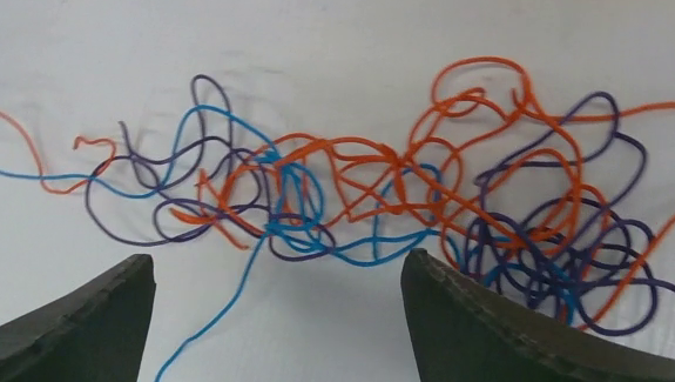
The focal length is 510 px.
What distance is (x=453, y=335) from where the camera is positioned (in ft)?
0.356

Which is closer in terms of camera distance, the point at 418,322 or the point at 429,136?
the point at 418,322

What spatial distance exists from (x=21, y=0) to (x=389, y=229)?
0.301 metres

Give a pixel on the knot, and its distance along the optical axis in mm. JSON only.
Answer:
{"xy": [372, 191], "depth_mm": 217}

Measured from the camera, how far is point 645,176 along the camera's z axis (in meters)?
0.183

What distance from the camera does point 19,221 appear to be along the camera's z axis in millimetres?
295

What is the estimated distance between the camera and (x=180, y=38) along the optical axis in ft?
0.879

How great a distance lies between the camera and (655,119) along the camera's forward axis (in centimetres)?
18.5

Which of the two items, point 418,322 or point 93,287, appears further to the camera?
point 418,322

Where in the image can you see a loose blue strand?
(189, 341)

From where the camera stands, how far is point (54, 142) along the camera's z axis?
0.961ft

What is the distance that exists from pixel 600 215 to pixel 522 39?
0.072 meters

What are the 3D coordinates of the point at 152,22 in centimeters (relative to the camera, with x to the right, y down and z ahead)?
(-10.5, -9.5, 27.7)

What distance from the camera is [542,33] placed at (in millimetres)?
202

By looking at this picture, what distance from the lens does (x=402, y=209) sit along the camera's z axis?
21.1cm

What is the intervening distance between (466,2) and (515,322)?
15.9 centimetres

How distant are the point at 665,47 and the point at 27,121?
332mm

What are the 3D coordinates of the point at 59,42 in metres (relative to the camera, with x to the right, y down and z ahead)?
(-0.176, -0.094, 0.304)

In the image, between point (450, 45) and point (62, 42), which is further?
point (62, 42)
